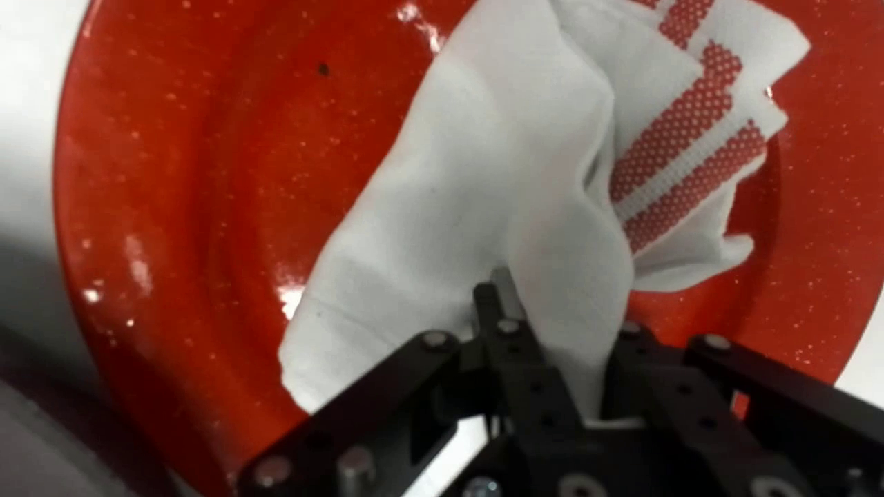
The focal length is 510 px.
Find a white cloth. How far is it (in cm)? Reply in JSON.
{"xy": [476, 187], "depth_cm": 15.1}
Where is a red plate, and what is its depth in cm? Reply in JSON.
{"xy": [241, 179], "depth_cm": 15.7}
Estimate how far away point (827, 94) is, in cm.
16.9
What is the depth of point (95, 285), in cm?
13.9
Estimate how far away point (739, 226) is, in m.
0.187
